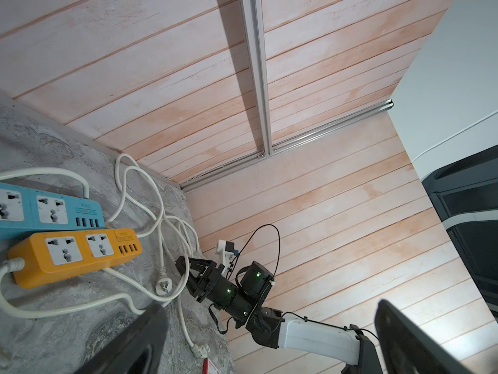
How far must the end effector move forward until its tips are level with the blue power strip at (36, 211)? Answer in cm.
About 15.1 cm
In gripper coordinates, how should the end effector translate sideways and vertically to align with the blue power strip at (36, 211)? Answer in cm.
28.1 cm to the left, 4.4 cm down
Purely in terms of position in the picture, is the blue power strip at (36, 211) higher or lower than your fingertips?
Higher
